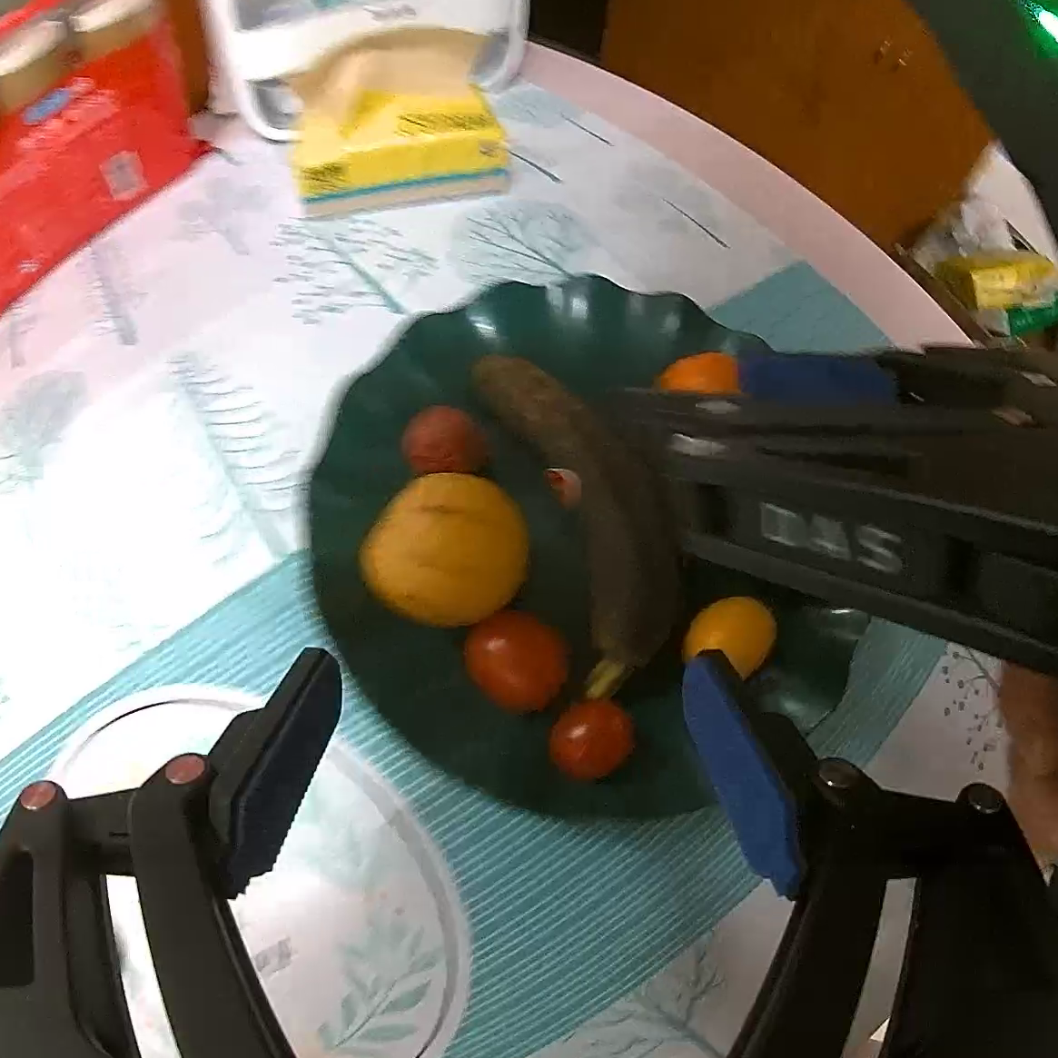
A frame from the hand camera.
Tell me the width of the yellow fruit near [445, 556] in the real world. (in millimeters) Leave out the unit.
51

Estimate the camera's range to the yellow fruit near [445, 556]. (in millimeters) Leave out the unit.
169

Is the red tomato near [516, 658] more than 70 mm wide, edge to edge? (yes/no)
No

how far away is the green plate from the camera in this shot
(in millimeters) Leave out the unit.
258

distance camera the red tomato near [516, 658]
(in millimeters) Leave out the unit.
180

